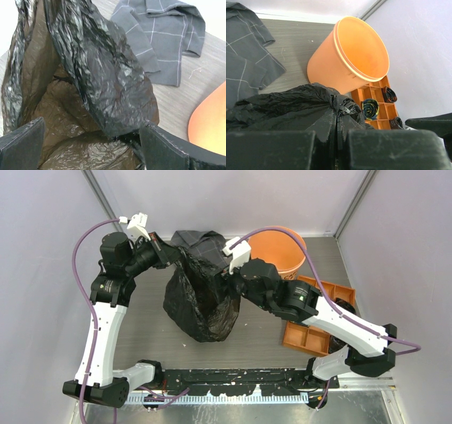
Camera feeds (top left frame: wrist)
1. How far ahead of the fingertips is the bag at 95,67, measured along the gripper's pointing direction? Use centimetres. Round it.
7cm.
